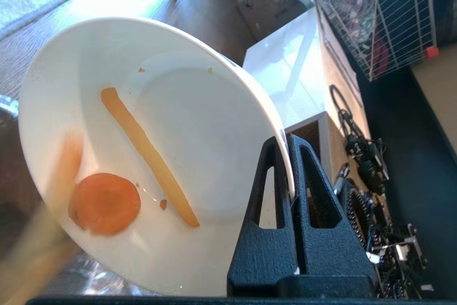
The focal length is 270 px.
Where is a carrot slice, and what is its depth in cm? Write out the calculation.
Position in the image: (105, 203)
Endpoints: (93, 233), (117, 175)
Apparent size = sqrt((117 - 93)^2 + (233 - 175)^2) = 63 px
Real size: about 3.1 cm
Depth = focal length * real size / apparent size = 270 * 3.1 / 63 = 13.3 cm
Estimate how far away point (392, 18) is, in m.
0.831
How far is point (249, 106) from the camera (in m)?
0.128
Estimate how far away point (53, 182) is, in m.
0.126
